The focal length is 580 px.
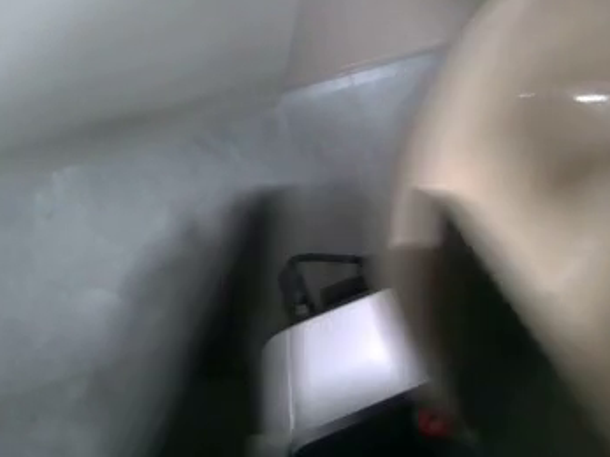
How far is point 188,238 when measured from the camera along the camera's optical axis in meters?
0.71

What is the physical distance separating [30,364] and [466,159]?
647 millimetres

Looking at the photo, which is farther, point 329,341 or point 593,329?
point 329,341

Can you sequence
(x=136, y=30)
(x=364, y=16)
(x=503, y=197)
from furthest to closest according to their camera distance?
(x=364, y=16) > (x=136, y=30) > (x=503, y=197)

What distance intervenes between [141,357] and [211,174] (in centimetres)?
23.9

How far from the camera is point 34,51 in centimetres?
36.1

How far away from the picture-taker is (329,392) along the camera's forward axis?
1.574 feet

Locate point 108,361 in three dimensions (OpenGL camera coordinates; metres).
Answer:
(-0.233, -0.158, -0.677)

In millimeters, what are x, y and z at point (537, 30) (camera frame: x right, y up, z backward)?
(56, 47, -137)

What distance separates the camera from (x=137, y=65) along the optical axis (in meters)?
0.43

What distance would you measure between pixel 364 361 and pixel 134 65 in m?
0.30

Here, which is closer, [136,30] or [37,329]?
[136,30]

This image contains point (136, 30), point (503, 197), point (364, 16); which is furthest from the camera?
point (364, 16)

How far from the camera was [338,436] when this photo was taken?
48.1cm

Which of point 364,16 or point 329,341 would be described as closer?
point 329,341

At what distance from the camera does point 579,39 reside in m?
0.14

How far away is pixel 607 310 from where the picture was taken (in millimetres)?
162

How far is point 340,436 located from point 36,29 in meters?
0.38

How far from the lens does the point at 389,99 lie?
30.34 inches

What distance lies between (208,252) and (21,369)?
253 mm

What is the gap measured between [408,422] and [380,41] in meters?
0.41

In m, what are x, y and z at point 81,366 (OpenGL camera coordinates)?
(-0.263, -0.163, -0.672)

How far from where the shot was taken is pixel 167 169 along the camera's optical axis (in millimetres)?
714
